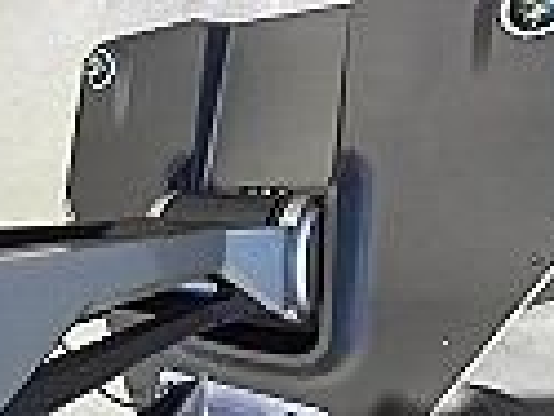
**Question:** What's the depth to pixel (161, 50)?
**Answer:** It's roughly 0.553 m from the lens.

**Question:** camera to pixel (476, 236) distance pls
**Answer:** About 0.365 m from the camera.

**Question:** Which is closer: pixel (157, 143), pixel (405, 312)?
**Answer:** Pixel (405, 312) is nearer the lens.

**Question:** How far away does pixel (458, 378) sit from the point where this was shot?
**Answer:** About 0.351 m from the camera.

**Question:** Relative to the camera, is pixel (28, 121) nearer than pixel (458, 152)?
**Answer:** no

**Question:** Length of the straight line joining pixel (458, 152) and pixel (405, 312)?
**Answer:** I'd say 0.160 m.

